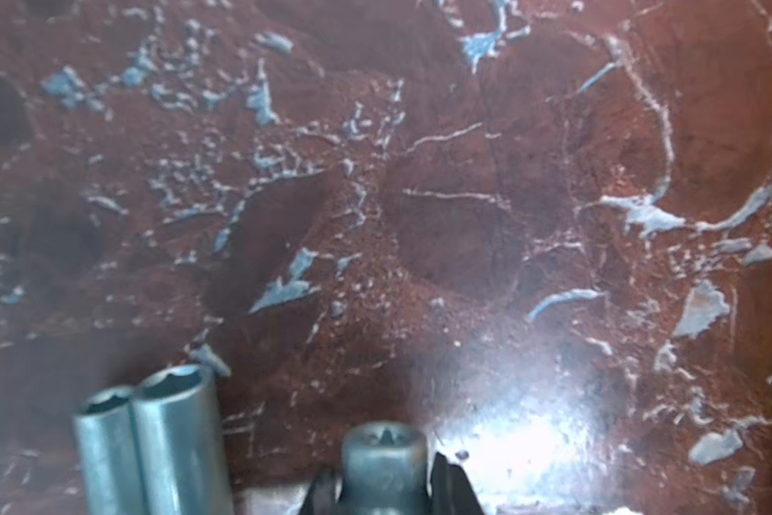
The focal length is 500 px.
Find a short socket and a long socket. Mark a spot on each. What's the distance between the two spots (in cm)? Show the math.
Short socket: pixel (385, 449), depth ~ 8.9 cm
Long socket: pixel (177, 406), depth ~ 9.2 cm
Difference in the image plane ~ 3.9 cm
Depth difference = 9.2 - 8.9 = 0.3 cm
Distance = sqrt(difference in the image plane**2 + depth difference**2) = sqrt(3.9**2 + 0.3**2) = 3.9 cm
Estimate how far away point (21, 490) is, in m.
0.103
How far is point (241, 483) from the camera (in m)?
0.107
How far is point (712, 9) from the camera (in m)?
0.106
